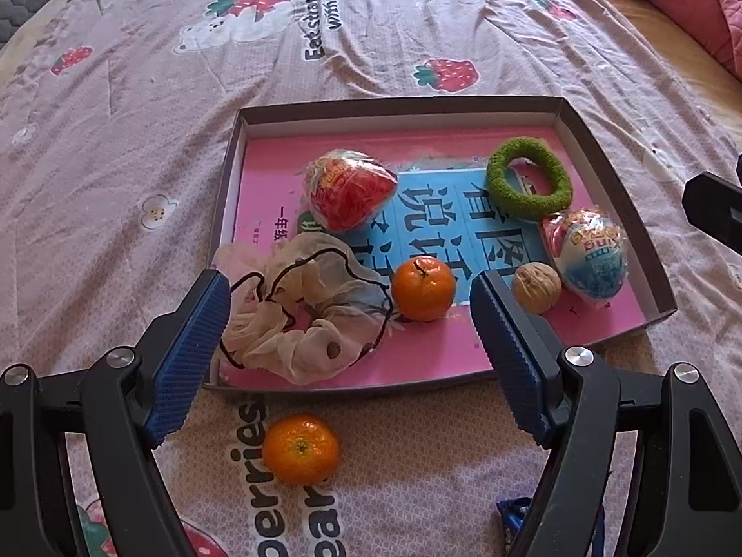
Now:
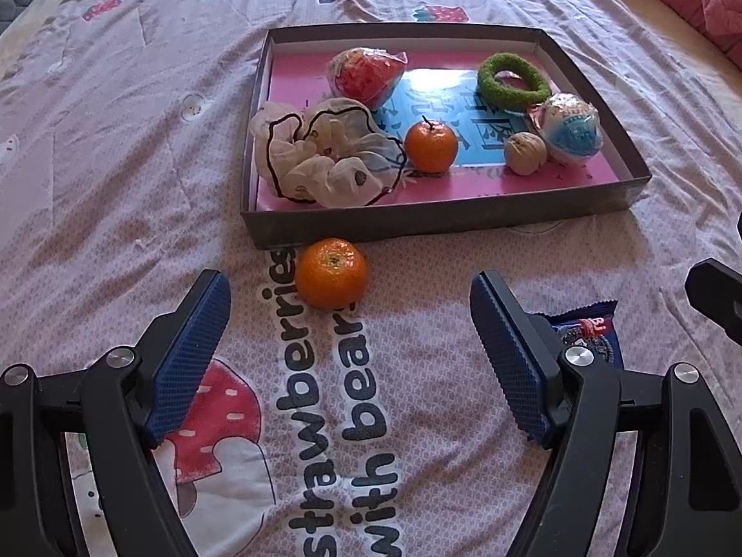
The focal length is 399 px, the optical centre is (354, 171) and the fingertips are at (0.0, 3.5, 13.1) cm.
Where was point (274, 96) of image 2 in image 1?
[245, 202]
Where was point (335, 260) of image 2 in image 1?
[303, 447]
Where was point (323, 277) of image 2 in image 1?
[289, 464]
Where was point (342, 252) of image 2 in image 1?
[311, 438]
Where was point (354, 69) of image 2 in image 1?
[332, 190]
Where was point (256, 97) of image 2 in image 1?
[223, 202]
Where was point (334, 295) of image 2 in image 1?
[302, 478]
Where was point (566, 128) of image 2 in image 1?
[588, 266]
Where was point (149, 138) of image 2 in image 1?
[105, 256]
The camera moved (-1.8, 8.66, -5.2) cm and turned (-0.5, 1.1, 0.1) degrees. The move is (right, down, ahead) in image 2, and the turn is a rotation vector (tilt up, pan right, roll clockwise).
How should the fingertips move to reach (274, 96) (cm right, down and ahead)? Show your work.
In image 1: (245, 202)
Lens distortion: small
Corrected for the turn = (245, 202) rotated by (0.5, -1.1, -0.1) degrees = (237, 199)
Parallax in y = 199 − 96 = 103 px
Pixels from centre = 199 − 171 = 28 px
Depth = (focal length × move down − pixels from centre × move ahead) ÷ parallax = (399 × 8.66 − 28 × (-5.2)) ÷ 103 = (3455.34 − (-145.6)) ÷ 103 = 3600.94 ÷ 103 = 35.0 cm
Right of the camera = (x − centre x) × depth ÷ focal length = (274 − 354) × 35.0 ÷ 399 = -7.0 cm
Down from the camera = (y − centre y) × depth ÷ focal length = (96 − 171) × 35.0 ÷ 399 = -6.6 cm
Offset = (right, down, depth) − fingertips = (-7.0, -6.6, 35.0) − (0.0, 3.5, 13.1) = (-7.0, -10.1, 21.9) cm
Would closing now pinch that exact spot? no
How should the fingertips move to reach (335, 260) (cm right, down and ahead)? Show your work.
In image 1: (303, 447)
Lens distortion: too large to triangulate
Depth by eye ≈ 21.4 cm
Right of the camera = (x − centre x) × depth ÷ focal length = (335 − 354) × 21.4 ÷ 399 = -1.0 cm
Down from the camera = (y − centre y) × depth ÷ focal length = (260 − 171) × 21.4 ÷ 399 = 4.8 cm
Offset = (right, down, depth) − fingertips = (-1.0, 4.8, 21.4) − (0.0, 3.5, 13.1) = (-1.0, 1.3, 8.3) cm
Would closing now pinch that exact spot? no
